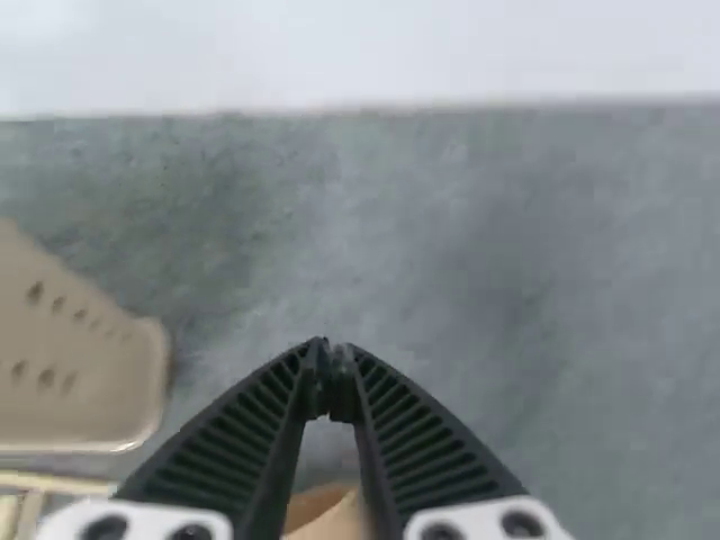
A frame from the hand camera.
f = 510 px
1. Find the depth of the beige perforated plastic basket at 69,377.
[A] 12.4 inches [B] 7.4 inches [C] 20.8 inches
[B] 7.4 inches
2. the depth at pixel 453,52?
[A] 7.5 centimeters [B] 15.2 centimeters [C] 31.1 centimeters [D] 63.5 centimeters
[C] 31.1 centimeters
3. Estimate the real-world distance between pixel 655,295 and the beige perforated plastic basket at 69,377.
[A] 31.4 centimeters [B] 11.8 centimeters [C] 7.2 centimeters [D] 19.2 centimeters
[A] 31.4 centimeters
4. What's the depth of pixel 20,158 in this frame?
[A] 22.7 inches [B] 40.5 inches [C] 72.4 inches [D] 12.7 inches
[D] 12.7 inches
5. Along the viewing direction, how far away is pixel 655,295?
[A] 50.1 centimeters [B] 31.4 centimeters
[B] 31.4 centimeters
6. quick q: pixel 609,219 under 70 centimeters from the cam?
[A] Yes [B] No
[A] Yes
